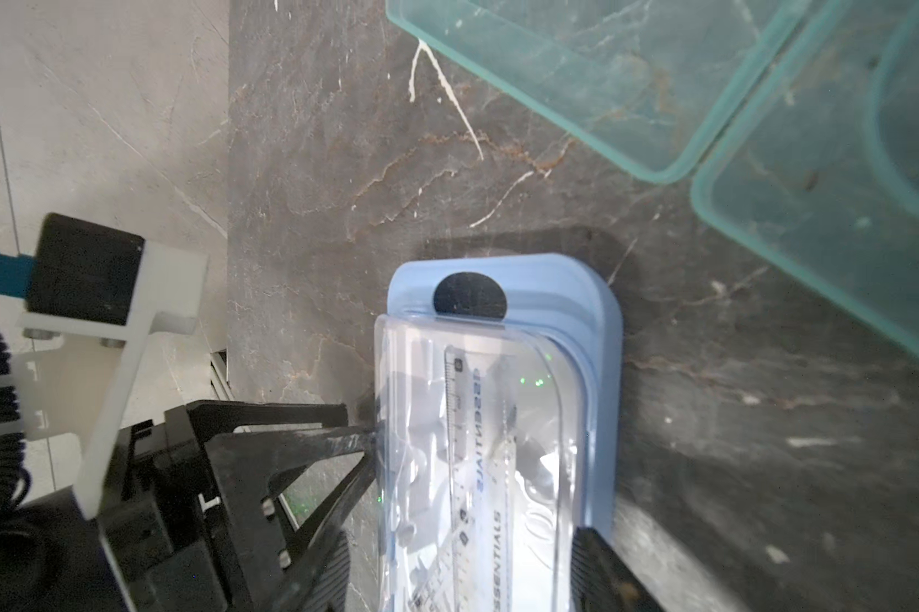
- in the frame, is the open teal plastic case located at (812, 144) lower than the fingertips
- No.
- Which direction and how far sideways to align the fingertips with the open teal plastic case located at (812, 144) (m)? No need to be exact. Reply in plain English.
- Roughly 0.07 m right.
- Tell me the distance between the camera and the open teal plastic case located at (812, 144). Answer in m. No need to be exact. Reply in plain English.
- It's roughly 0.07 m from the lens.
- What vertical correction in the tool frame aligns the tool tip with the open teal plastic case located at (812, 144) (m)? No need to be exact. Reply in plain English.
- Roughly 0.09 m up.
